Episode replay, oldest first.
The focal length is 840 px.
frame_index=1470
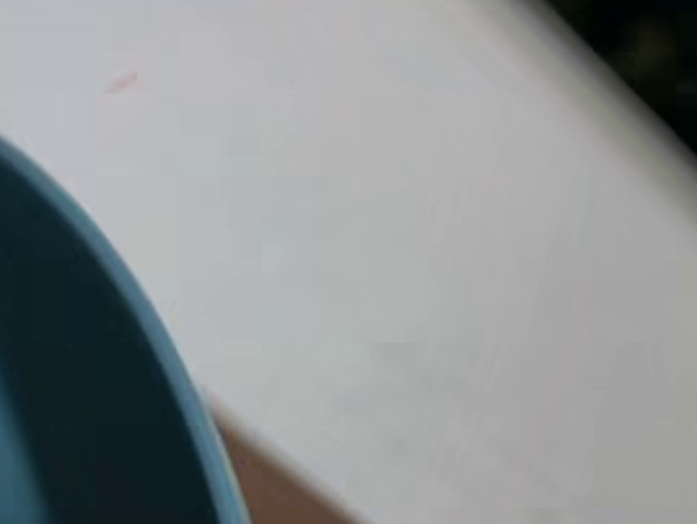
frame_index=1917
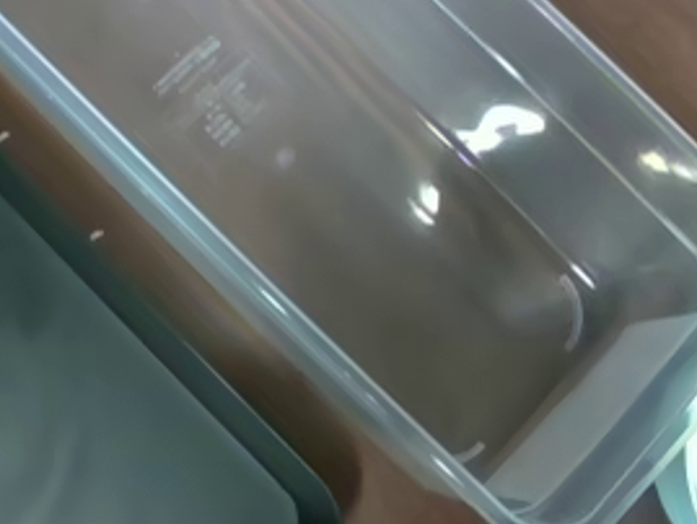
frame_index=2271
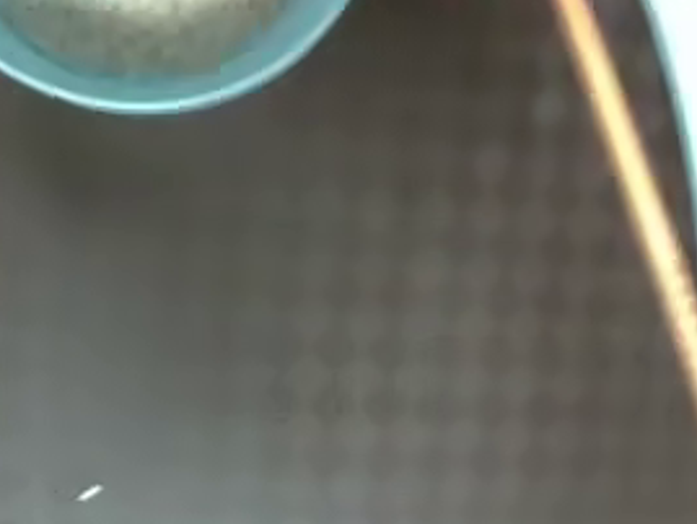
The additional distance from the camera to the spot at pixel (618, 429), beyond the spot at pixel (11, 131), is 56 mm.
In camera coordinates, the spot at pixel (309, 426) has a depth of 256 mm.
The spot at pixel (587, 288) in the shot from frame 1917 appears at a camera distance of 360 mm.
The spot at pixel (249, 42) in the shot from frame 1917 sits 356 mm from the camera.
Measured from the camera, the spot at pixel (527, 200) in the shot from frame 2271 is 270 mm away.
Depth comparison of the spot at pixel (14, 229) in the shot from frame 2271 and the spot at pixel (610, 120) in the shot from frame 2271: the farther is the spot at pixel (610, 120) in the shot from frame 2271.
